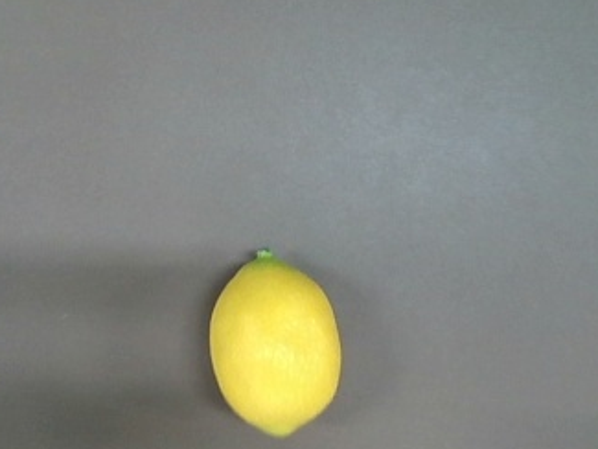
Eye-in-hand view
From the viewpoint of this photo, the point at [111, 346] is 0.391 m away.
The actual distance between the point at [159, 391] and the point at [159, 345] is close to 0.027 m.
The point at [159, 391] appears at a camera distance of 0.394 m.
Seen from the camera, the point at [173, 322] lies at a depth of 0.392 m.
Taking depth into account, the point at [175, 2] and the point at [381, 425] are 0.258 m apart.
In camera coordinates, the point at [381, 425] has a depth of 0.401 m.
